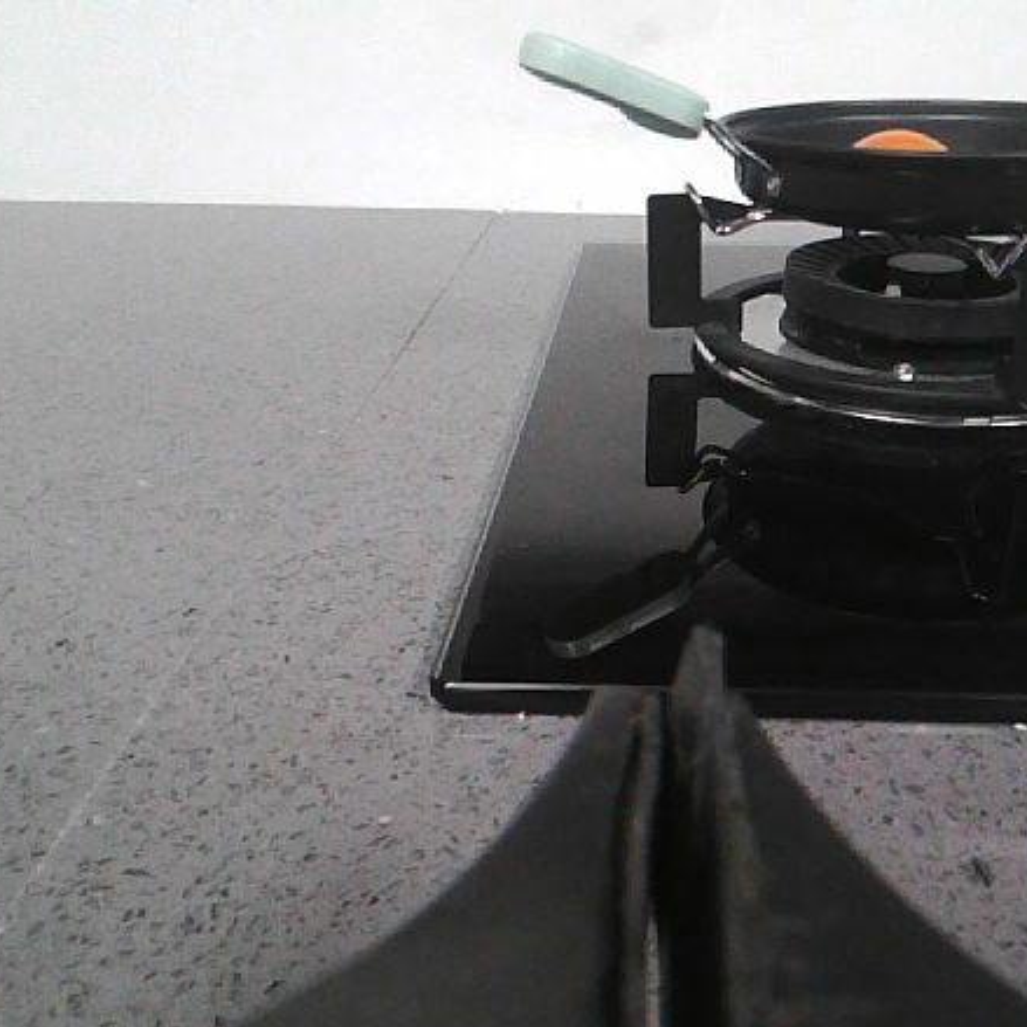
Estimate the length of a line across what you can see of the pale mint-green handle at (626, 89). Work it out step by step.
True size ≈ 6.2 cm
Edges: (523, 45), (703, 123)
Size in pixels = √((703 − 523)² + (123 − 45)²) = 196 px
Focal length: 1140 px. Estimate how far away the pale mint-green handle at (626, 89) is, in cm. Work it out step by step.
Distance from the camera = focal length × true size / size in pixels = 1140 × 6.2 / 196 = 36.1 cm
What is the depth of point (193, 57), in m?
0.67
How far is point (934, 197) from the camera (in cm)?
36.3
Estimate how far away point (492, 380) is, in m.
0.44
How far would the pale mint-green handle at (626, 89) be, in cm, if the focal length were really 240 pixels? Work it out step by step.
Distance from the camera = focal length × true size / size in pixels = 240 × 6.2 / 196 = 7.6 cm
